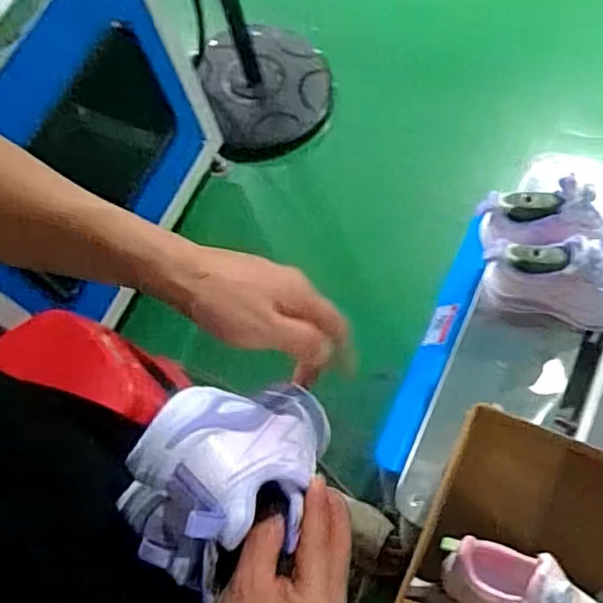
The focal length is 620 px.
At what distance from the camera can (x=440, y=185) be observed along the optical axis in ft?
7.461

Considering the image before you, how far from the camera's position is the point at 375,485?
147.1cm

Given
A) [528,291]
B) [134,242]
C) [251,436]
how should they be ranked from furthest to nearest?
1. [528,291]
2. [134,242]
3. [251,436]

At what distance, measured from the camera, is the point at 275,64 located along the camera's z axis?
2.023 m

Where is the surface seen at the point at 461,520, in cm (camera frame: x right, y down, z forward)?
(19.7, 27.5, 73.0)

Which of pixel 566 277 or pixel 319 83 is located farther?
pixel 319 83

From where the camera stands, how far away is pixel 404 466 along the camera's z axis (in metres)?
0.791

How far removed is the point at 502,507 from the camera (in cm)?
71.7

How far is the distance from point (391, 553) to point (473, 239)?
78.5 centimetres

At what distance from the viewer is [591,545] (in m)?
0.668

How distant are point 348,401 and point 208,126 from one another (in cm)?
81.5

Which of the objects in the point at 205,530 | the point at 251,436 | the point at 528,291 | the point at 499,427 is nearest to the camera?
the point at 205,530

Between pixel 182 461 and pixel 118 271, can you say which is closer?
pixel 182 461

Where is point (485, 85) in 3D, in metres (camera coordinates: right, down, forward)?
(0.677, -0.771, 2.341)

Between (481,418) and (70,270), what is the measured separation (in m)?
0.462

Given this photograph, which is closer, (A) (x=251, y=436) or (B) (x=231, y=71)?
(A) (x=251, y=436)

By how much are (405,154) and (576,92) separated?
63.3cm

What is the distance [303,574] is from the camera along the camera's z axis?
0.388m

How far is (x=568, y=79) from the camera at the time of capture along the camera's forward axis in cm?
217.6

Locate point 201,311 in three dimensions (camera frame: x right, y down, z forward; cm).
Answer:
(-6.5, 1.1, 45.4)

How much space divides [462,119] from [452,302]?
5.284 ft

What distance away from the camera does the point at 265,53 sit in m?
2.028

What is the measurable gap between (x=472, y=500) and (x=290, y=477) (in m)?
0.413
